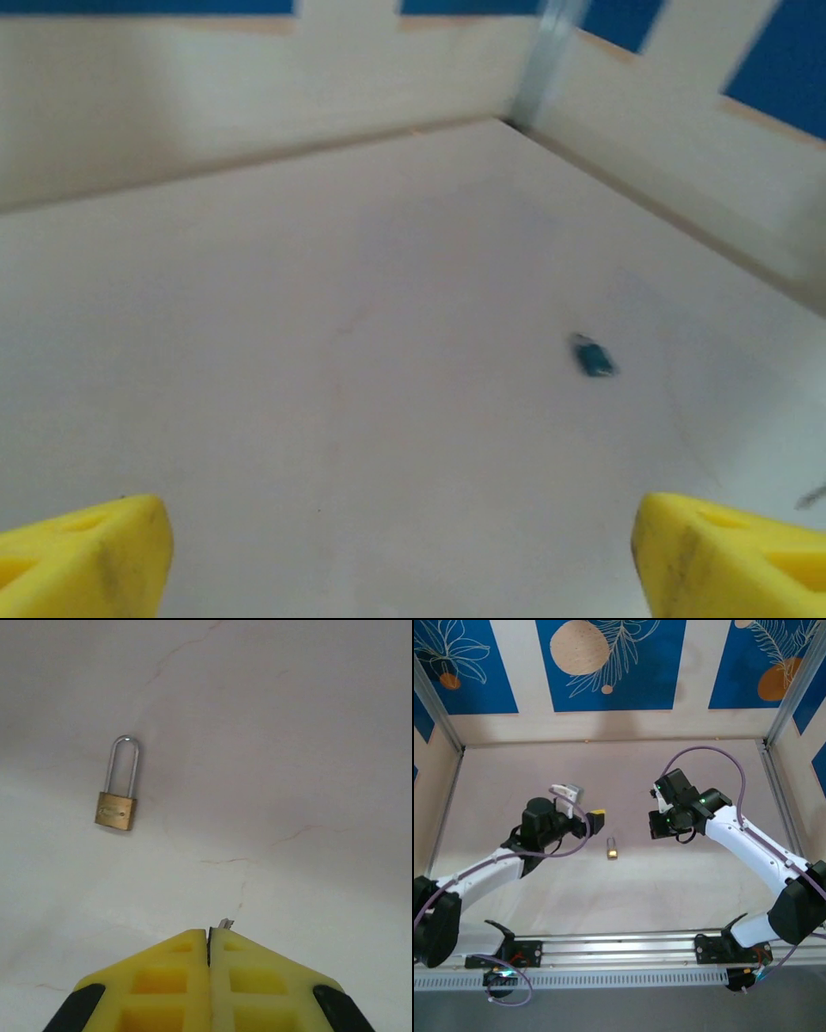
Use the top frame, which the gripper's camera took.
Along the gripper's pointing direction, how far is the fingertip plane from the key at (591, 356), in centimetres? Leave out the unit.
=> 29.0
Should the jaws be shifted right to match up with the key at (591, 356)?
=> yep
